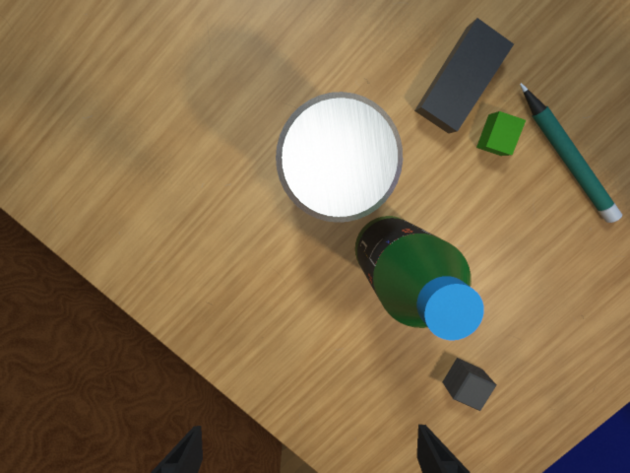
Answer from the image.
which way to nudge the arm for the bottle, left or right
Right

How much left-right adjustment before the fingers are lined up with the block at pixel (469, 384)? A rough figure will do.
14 centimeters to the right

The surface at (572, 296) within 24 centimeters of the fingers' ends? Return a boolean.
False

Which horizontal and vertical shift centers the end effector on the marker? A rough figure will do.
22 centimeters to the right; 12 centimeters up

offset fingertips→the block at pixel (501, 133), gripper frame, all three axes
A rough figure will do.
16 centimeters to the right; 14 centimeters up; 18 centimeters forward

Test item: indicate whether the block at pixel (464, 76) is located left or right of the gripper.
Right

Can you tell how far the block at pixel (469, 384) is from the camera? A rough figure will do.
~32 centimeters

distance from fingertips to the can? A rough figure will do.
~14 centimeters

